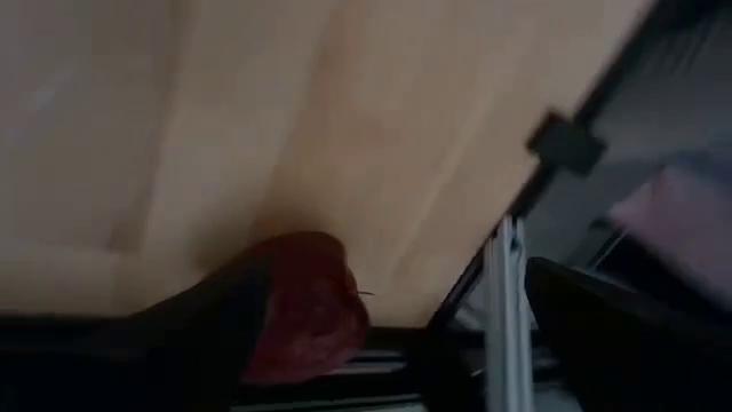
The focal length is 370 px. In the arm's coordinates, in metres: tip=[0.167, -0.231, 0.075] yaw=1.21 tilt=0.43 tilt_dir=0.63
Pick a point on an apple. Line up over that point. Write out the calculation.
Apple: at (304, 315)
Spot straight below the gripper: (323, 155)
Error right in the image ≈ -0.026 m
Error up in the image ≈ -0.048 m
Image right, in the arm's axes = (cos(yaw), sin(yaw)) = (cos(1.21), sin(1.21)) = (0.353, 0.936)
Image up, in the arm's axes = (-sin(yaw), cos(yaw)) = (-0.936, 0.353)
Move = error right × image right + error up × image up = -0.026 × (0.353, 0.936) + (-0.048) × (-0.936, 0.353) = (0.036, -0.041) m
Target = tip + move = (0.167, -0.231) + (0.036, -0.041) = (0.203, -0.272) m
Length of the move = √(0.036² + (-0.041)²) = 0.055 m
Lined up before the move (within 0.02 m)? 0.055 ≥ 0.02, so no
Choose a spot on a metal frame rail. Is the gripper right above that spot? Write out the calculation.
Metal frame rail: at (502, 285)
Spot straight below the gripper: (323, 155)
Error right in the image ≈ 0.105 m
Error up in the image ≈ -0.097 m
Image right, in the arm's axes = (cos(yaw), sin(yaw)) = (cos(1.21), sin(1.21)) = (0.353, 0.936)
Image up, in the arm's axes = (-sin(yaw), cos(yaw)) = (-0.936, 0.353)
Move = error right × image right + error up × image up = 0.105 × (0.353, 0.936) + (-0.097) × (-0.936, 0.353) = (0.128, 0.064) m
Target = tip + move = (0.167, -0.231) + (0.128, 0.064) = (0.295, -0.167) m
Length of the move = √(0.128² + 0.064²) = 0.143 m
Lined up (within 0.02 m)? 0.143 ≥ 0.02, so no
